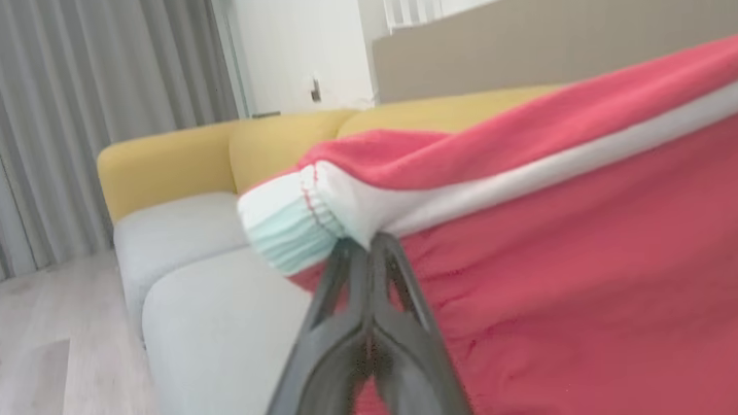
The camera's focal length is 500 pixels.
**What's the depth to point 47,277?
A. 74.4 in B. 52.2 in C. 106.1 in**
C

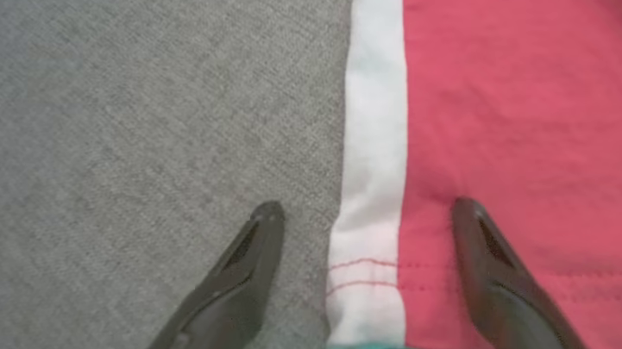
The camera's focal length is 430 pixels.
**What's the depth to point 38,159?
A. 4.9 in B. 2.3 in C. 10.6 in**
A

